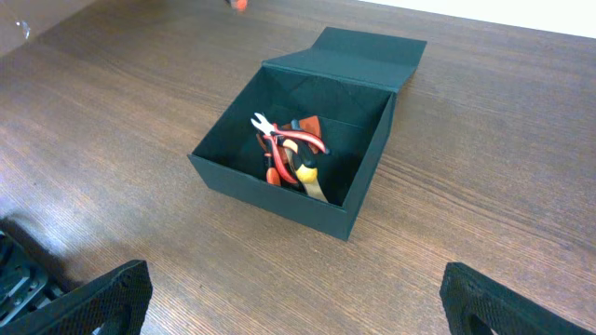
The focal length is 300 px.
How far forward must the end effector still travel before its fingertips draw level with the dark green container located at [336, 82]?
349 mm

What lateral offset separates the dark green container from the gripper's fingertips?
right by 54 mm

